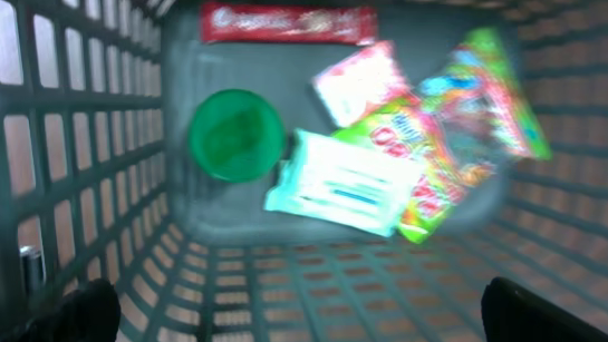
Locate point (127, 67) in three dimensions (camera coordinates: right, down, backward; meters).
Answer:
(-0.110, -0.064, -0.224)

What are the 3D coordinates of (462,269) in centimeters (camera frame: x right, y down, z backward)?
(13.9, 8.6, -31.7)

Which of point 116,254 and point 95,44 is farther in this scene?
point 116,254

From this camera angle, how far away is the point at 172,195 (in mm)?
324

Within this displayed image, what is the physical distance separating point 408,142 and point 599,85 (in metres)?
0.160

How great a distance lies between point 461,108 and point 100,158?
312 millimetres

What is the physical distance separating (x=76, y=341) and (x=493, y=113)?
37.3 centimetres

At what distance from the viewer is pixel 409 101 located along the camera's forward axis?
34.4 cm

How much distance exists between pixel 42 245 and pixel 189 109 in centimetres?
20.3

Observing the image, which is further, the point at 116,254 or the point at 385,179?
the point at 385,179

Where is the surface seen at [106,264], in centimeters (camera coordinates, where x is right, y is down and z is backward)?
(-10.4, 4.9, -18.9)

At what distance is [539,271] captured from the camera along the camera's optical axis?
306 millimetres

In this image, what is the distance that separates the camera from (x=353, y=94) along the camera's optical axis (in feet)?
1.051

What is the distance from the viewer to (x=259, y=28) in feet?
1.022

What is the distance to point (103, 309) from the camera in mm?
88

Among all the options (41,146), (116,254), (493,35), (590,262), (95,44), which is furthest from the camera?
(493,35)

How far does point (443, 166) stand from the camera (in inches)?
13.95

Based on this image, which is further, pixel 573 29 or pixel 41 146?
pixel 573 29

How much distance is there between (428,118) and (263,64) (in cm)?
16.4

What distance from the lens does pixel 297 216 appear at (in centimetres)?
35.3

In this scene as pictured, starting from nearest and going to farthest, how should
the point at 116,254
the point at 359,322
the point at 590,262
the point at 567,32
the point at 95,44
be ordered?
the point at 95,44 → the point at 116,254 → the point at 359,322 → the point at 590,262 → the point at 567,32

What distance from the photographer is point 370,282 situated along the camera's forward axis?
0.291 metres

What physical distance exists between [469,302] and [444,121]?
0.167 meters
